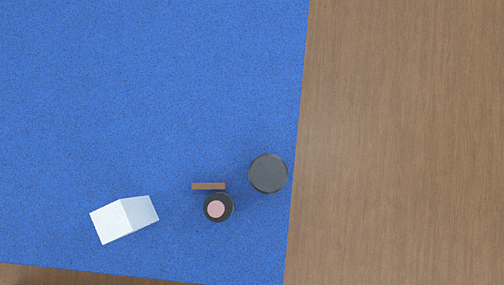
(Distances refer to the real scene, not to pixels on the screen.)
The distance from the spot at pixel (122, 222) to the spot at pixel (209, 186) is 19 cm.
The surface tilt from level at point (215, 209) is 0°.
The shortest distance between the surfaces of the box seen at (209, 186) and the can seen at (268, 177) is 5 cm.
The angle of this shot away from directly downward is 6°.
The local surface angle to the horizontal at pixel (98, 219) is 0°.
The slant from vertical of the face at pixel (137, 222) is 0°.
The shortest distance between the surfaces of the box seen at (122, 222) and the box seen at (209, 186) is 9 cm.
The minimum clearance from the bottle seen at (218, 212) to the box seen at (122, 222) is 10 cm.
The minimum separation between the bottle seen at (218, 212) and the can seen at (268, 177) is 5 cm.
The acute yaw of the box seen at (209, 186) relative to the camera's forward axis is 87°.
